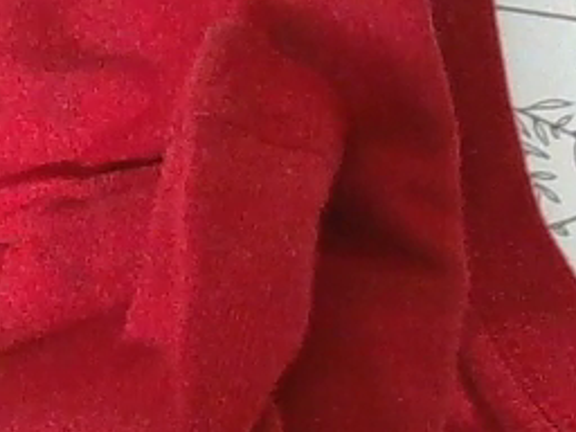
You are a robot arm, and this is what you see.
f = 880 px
the spot at pixel (x=140, y=336) vs the red t-shirt @ (x=235, y=291) nearer: The red t-shirt @ (x=235, y=291).
sensor-to-spot at pixel (x=273, y=176) distance: 5.3 inches.
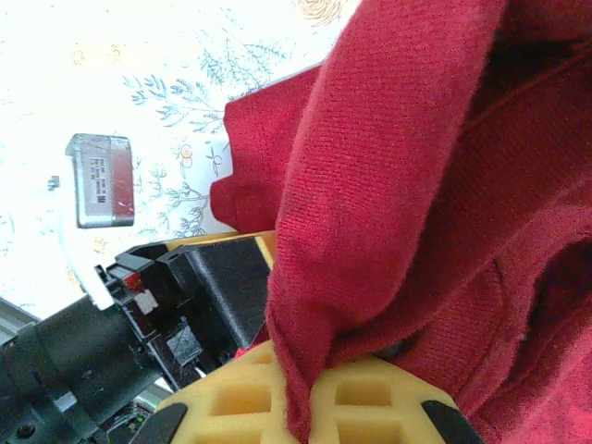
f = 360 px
the grey label @ (x=104, y=180) vs the spot at pixel (x=363, y=197) nearer: The spot at pixel (x=363, y=197).
sensor-to-spot at pixel (x=17, y=69) distance: 13.4 inches.
